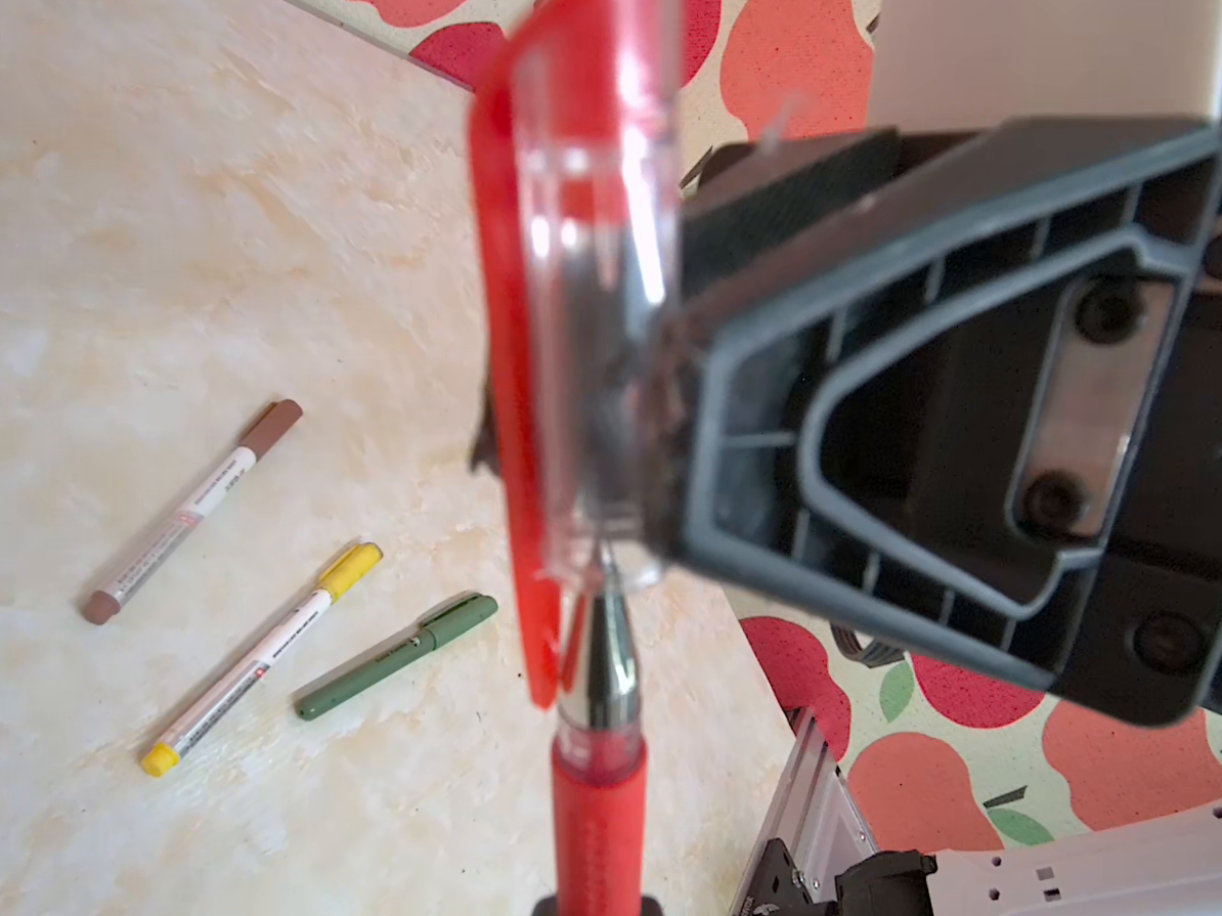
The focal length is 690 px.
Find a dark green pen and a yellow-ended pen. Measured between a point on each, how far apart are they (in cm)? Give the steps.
Dark green pen: at (474, 607), depth ≈ 40.2 cm
Yellow-ended pen: at (187, 731), depth ≈ 25.9 cm
Offset in the image plane ≈ 8.8 cm
Depth offset = 40.2 - 25.9 = 14.3 cm
Total distance = √(offset in the image plane² + depth offset²) = √(8.8² + 14.3²) = 16.8 cm
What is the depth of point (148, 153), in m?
0.359
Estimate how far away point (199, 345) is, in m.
0.337
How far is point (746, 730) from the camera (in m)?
0.637
